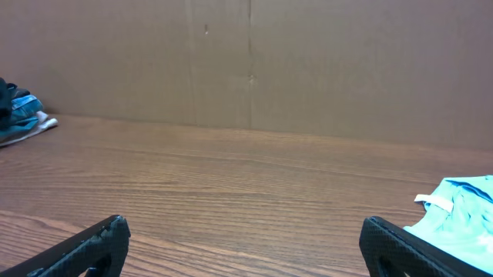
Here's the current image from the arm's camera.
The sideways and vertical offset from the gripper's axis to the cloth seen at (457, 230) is 284 mm right and 179 mm down.
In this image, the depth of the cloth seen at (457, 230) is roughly 330 mm.
